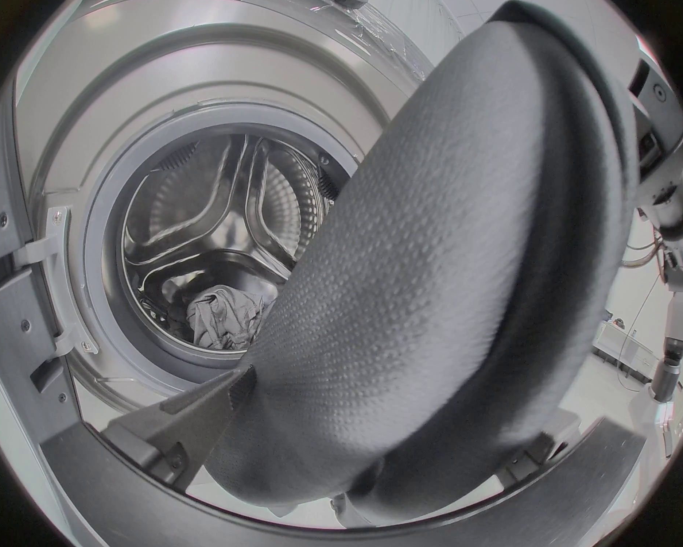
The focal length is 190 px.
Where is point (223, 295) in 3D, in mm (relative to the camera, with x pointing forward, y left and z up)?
(300, 208, -38)

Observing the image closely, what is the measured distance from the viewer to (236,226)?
0.369 metres

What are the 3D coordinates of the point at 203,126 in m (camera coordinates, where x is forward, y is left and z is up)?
(0.093, 0.098, 0.105)

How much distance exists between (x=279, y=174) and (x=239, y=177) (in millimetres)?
103

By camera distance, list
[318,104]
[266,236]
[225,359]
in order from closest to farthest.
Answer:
[318,104], [225,359], [266,236]

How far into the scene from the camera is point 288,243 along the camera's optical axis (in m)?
0.486

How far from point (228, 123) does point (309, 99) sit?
0.253 ft

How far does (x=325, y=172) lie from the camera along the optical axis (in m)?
0.212

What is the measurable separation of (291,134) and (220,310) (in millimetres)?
284

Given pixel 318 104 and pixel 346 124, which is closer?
pixel 318 104

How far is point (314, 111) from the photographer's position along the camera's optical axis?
139 millimetres

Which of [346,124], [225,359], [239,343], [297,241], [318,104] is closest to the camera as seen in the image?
[318,104]

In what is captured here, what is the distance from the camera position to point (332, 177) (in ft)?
0.677

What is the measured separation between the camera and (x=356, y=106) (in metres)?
0.155

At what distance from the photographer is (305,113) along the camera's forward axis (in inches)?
5.21

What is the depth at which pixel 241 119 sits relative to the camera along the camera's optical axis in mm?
106

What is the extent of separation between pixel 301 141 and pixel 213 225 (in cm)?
29.3

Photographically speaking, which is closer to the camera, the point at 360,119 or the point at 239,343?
the point at 360,119

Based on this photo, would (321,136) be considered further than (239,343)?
No

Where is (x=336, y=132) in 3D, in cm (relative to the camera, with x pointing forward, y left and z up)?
(15.7, 0.5, 13.6)

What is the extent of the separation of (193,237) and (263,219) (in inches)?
6.19

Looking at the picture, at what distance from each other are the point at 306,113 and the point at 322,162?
0.055 meters

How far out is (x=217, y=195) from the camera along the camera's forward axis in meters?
0.325
